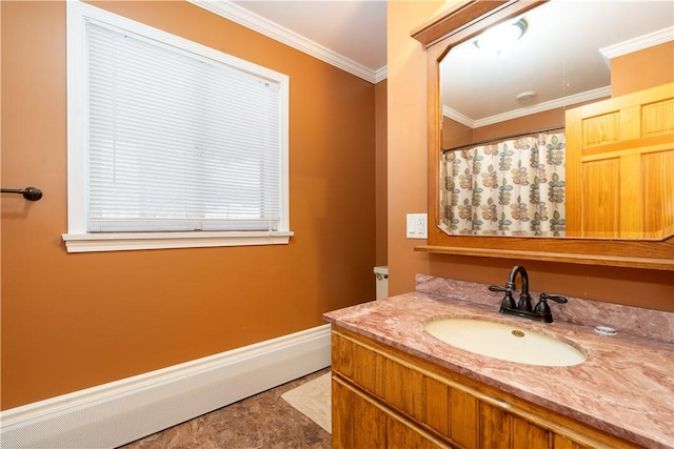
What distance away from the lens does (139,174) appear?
1.59m

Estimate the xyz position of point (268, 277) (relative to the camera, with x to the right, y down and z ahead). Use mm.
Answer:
(-495, 378, 2092)

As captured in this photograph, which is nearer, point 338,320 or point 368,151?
point 338,320

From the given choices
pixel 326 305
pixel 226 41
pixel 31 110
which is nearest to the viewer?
pixel 31 110

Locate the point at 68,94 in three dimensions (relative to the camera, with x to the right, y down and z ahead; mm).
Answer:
(-1275, -621, 1387)

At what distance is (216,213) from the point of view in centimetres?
187

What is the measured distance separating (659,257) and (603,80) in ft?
1.94

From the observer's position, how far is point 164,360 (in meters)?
1.66

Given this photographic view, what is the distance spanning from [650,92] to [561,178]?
1.06ft

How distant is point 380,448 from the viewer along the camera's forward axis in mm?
926

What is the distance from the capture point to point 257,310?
6.67 feet

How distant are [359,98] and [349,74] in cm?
22

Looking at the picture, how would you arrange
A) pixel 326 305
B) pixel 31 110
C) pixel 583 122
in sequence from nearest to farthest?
pixel 583 122
pixel 31 110
pixel 326 305

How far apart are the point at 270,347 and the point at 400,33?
2121 millimetres

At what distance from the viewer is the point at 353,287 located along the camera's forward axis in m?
2.59

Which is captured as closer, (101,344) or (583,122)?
(583,122)

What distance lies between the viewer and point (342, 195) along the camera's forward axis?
8.24 feet

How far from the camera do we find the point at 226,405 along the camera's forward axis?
6.02 feet

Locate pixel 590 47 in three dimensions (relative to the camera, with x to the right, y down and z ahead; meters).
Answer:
(0.88, -0.61, 1.01)

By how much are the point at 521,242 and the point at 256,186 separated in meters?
1.61

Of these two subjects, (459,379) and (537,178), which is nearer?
(459,379)

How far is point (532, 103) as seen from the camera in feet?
3.74

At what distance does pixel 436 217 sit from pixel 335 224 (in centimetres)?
118
